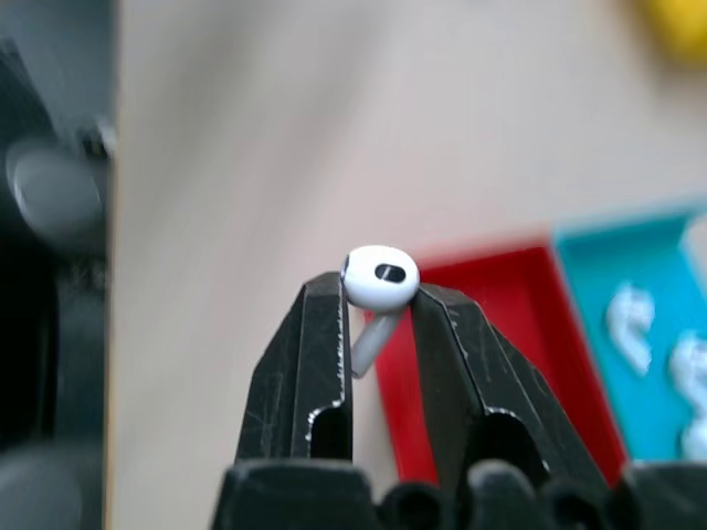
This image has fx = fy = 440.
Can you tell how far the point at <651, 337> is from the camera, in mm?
186
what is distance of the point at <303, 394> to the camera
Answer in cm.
6.0
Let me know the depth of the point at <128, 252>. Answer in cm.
18.6
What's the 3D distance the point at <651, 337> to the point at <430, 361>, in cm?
15.7
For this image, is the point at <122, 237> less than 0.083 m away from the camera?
no
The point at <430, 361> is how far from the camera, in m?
0.081
